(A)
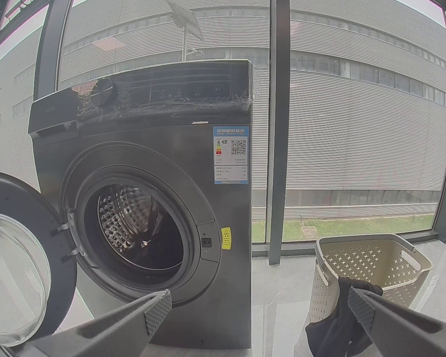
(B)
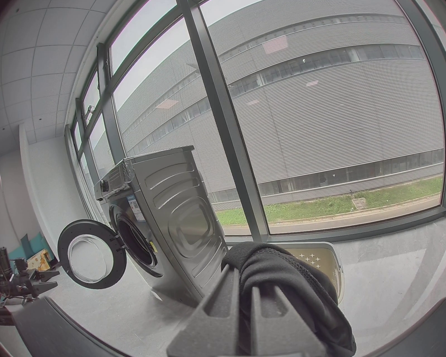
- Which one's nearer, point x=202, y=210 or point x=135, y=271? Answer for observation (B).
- Point x=202, y=210 is the nearer one.
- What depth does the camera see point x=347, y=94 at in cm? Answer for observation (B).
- Roughly 54.3 centimeters.
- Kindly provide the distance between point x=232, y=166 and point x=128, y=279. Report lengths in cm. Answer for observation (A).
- Close to 43.6 centimeters.
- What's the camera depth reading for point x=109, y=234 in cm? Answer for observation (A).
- About 54.6 centimeters.
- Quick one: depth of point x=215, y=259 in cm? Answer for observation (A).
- 41.3 centimeters.
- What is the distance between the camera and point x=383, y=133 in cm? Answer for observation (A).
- About 87.6 centimeters.
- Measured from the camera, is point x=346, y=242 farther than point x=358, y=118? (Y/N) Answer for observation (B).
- Y
